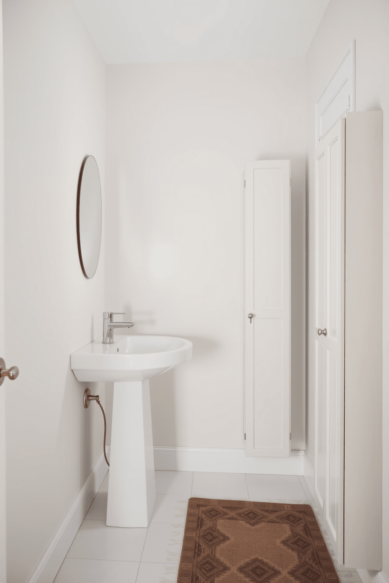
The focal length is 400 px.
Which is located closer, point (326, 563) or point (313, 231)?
point (326, 563)

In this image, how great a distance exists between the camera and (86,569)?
1.67 meters

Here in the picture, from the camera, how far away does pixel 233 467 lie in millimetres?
2574

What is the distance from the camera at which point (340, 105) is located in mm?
1888

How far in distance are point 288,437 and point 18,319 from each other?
1736 millimetres

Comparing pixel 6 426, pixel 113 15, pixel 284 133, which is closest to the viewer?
pixel 6 426

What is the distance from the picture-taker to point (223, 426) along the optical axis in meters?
2.61

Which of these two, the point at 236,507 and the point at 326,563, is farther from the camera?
the point at 236,507

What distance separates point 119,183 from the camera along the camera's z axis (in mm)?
2627

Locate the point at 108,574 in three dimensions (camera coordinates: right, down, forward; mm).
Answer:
(-358, 1173, 1644)

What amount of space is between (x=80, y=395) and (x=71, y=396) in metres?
0.14

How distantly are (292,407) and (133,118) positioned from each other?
216 cm

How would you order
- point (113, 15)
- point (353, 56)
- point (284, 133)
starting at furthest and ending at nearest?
point (284, 133), point (113, 15), point (353, 56)

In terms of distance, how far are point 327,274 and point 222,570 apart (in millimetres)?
1318

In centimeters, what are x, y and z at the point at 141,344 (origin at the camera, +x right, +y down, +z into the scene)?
(-32, 32, 238)

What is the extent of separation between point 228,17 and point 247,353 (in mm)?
1880

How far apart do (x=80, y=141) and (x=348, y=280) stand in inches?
60.6

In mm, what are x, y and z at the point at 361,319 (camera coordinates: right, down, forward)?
(594, 100, 1413)

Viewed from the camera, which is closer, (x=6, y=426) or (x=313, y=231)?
(x=6, y=426)

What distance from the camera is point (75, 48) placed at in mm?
2025

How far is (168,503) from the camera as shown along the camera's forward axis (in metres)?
2.18

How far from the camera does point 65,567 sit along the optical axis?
1.68 m

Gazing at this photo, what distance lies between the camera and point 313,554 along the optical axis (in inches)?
69.2
